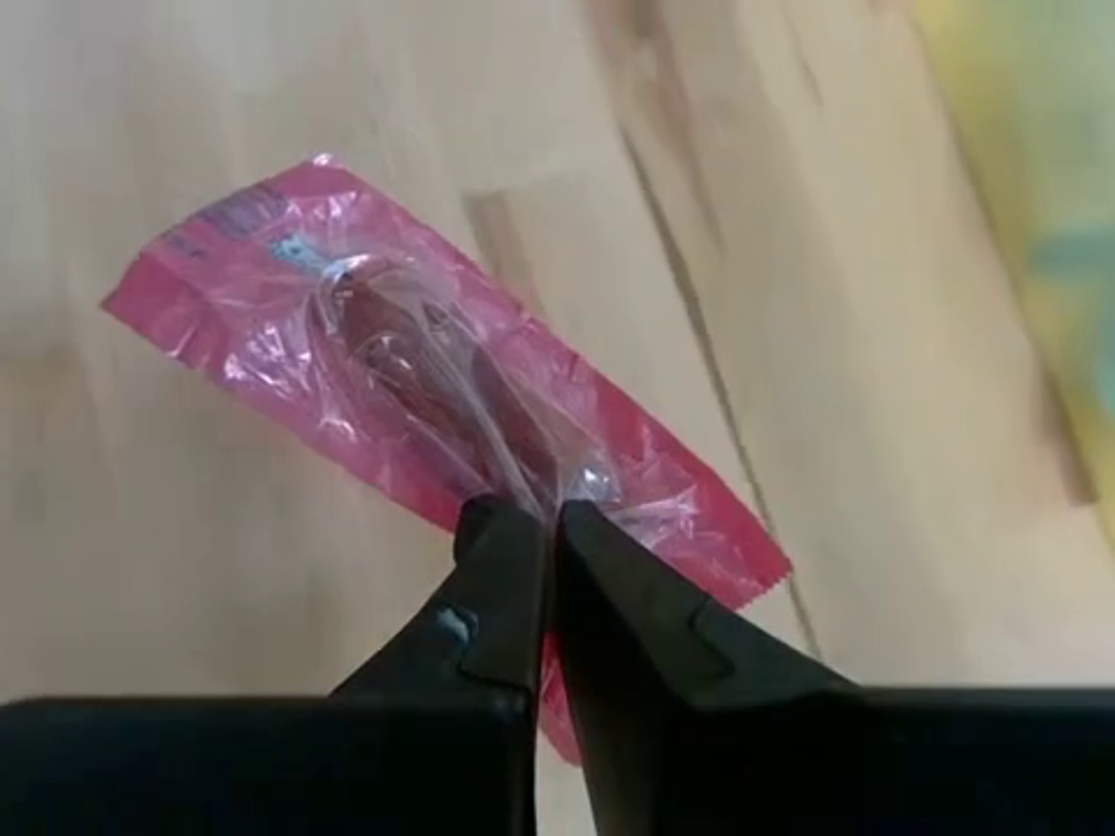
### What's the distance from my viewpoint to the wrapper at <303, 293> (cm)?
Measured from the camera, the wrapper at <303, 293> is 11.7cm away.

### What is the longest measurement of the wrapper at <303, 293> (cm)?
The object referred to as the wrapper at <303, 293> is roughly 10.4cm long.

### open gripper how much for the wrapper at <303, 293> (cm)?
Side to side, the width of the wrapper at <303, 293> is about 3.6cm.

